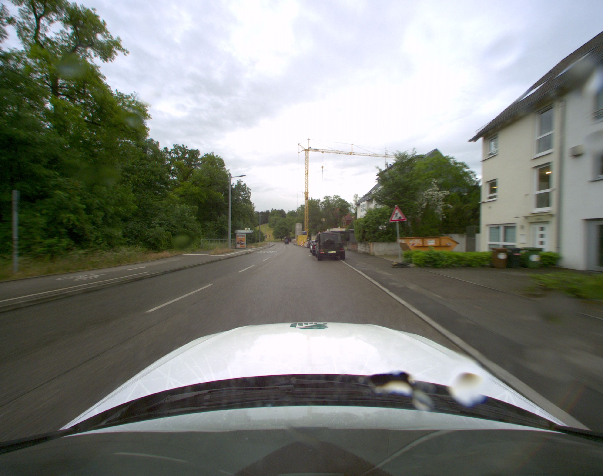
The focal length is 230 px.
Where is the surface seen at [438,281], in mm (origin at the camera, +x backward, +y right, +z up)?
(-7226, 4268, -1404)

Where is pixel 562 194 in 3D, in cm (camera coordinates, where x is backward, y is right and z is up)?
(-1030, 1172, 191)

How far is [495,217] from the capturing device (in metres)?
14.1

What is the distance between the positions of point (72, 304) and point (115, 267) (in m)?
6.60

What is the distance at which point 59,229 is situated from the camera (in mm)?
10434

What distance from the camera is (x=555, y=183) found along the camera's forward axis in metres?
10.6

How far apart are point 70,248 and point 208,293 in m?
9.82

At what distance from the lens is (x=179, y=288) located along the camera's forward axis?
24.2 feet

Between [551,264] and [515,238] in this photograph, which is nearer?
[551,264]

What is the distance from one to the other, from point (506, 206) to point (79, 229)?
920 inches

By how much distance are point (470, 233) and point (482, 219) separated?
1534mm

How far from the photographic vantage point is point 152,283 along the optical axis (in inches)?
326

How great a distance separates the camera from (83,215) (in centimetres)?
1152

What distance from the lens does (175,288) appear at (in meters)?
7.35

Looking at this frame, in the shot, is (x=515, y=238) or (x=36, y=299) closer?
(x=36, y=299)

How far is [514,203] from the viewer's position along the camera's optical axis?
1280 cm

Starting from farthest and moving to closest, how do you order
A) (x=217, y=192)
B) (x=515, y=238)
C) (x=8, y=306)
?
(x=217, y=192), (x=515, y=238), (x=8, y=306)

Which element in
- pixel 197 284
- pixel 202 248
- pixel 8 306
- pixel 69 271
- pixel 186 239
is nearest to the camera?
pixel 8 306

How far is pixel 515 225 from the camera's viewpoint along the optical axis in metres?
12.9

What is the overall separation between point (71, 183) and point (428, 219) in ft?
75.0

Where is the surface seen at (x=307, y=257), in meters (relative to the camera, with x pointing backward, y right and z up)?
(-18.21, 0.16, -1.68)

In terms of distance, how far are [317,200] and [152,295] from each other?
7183 centimetres

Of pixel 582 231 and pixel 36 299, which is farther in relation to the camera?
pixel 582 231
